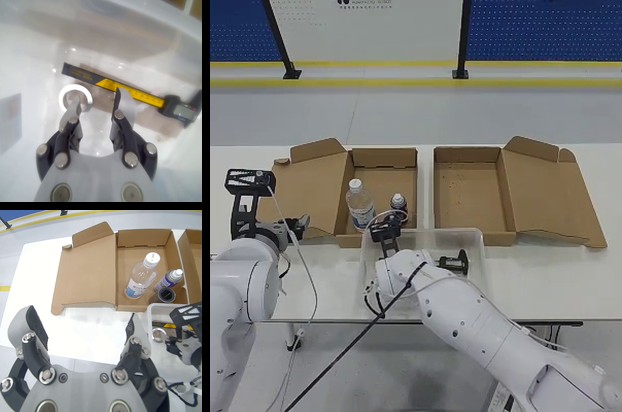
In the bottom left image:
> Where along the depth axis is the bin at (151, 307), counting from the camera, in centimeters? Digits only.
28.9
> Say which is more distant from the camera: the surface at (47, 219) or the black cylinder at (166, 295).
surface at (47, 219)
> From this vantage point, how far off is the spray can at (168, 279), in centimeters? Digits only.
30.7
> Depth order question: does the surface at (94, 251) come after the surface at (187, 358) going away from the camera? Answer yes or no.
Yes.
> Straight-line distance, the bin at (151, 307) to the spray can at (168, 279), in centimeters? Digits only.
10.3
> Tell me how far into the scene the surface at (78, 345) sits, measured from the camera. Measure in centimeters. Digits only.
36.4
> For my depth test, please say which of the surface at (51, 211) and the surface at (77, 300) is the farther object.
surface at (51, 211)
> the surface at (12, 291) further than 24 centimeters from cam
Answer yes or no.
Yes.
